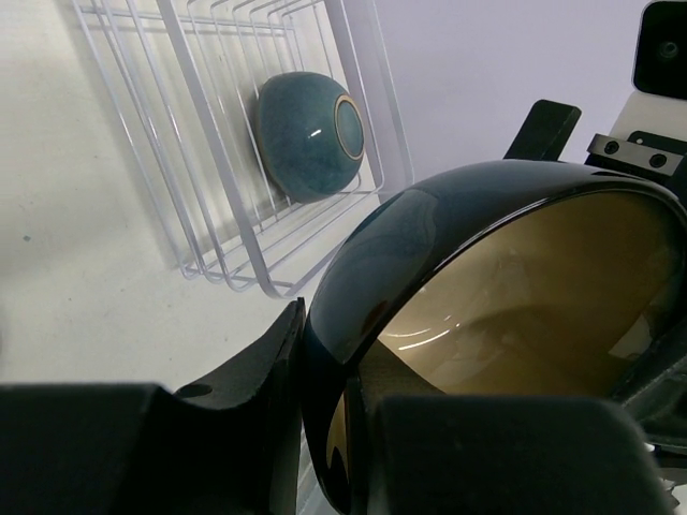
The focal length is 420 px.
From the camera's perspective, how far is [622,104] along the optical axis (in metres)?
0.548

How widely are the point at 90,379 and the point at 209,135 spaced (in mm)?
179

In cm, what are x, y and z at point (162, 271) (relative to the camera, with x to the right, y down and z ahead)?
(-14.1, 0.9, 33.0)

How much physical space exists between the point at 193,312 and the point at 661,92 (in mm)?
339

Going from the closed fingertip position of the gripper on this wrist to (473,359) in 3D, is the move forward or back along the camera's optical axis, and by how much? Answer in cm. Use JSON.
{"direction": "forward", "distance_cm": 2.9}

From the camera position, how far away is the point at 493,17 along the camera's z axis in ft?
1.846

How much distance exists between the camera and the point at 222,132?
1.305 feet

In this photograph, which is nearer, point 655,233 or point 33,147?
point 655,233

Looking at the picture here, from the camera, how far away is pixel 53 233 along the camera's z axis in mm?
262

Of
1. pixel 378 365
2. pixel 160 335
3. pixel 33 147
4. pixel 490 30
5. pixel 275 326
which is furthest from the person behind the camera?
pixel 490 30

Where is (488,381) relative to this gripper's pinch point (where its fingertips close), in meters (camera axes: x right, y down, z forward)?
(0.068, 0.034, 0.027)

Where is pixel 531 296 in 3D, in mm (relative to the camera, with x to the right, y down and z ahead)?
(77, 15, 171)

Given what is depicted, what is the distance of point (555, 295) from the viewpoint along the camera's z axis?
16.6 centimetres

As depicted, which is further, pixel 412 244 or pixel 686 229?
pixel 686 229

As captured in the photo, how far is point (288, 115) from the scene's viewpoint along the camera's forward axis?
0.399 meters

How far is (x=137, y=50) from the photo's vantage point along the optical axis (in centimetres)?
32.6

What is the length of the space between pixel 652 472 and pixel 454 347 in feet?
0.500

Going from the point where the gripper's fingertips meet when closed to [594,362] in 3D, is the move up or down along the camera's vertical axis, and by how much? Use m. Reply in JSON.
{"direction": "down", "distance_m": 0.022}

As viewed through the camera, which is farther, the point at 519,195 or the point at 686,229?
the point at 686,229

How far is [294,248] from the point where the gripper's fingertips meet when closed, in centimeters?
34.1

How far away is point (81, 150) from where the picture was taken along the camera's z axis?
0.924 feet

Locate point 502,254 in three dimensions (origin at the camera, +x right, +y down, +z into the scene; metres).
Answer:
(0.065, -0.002, 0.169)

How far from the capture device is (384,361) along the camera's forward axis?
0.303ft

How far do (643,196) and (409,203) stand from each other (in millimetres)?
68

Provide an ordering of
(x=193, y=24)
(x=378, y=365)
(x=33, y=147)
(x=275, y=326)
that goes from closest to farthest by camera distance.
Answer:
(x=378, y=365) → (x=275, y=326) → (x=33, y=147) → (x=193, y=24)

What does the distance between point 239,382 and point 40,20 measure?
310mm

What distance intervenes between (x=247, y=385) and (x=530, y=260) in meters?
0.130
